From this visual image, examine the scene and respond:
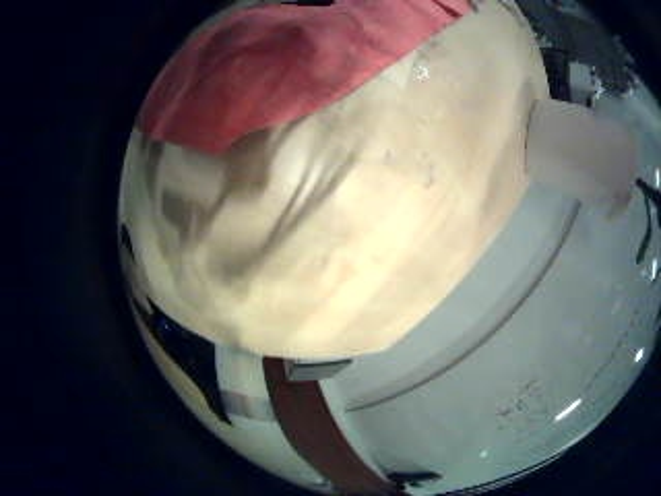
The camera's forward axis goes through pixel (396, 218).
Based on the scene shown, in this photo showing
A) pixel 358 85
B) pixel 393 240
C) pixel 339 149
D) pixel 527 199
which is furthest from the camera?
pixel 527 199

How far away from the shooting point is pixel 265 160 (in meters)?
0.071

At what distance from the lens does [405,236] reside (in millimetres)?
160

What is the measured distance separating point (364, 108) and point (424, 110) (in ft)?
0.159

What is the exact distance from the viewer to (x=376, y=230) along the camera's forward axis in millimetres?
138

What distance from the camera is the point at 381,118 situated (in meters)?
0.094

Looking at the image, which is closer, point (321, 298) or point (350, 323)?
point (321, 298)

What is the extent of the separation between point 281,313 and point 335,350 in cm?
17.1

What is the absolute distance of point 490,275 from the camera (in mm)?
625

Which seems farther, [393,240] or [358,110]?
[393,240]

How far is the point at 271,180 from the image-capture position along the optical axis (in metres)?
0.079

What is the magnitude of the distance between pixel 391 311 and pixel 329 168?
229mm

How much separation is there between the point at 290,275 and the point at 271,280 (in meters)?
0.018

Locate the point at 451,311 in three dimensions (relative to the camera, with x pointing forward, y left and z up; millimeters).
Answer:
(667, -268, -455)

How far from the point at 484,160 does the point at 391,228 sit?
0.458ft

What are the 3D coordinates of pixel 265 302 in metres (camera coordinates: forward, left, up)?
(0.111, 0.131, -0.084)

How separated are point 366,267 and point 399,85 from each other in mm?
162

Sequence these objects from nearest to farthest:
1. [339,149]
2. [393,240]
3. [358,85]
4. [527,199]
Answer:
[358,85] < [339,149] < [393,240] < [527,199]

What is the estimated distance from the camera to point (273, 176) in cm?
7.8

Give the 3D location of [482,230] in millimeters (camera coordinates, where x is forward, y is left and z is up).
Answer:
(250, -149, -21)

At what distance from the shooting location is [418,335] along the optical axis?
27.76 inches

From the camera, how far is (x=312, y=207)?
101mm

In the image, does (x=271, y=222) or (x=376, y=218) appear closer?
(x=271, y=222)
